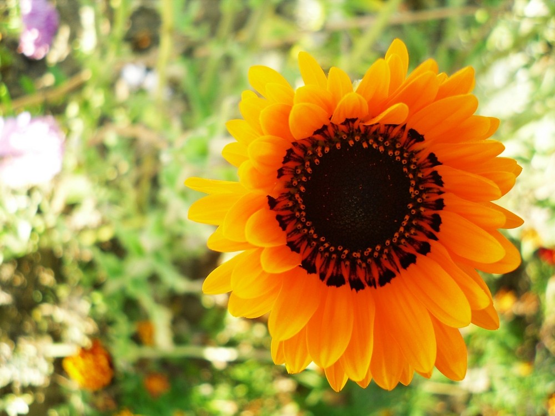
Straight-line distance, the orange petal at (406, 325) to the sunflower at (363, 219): 1.0 inches.
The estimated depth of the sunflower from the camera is 5.1 inches.
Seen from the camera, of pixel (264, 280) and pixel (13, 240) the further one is pixel (13, 240).
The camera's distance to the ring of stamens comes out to 5.2 inches.
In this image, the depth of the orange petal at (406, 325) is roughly 4.9 inches.
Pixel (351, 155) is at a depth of 5.1 inches.
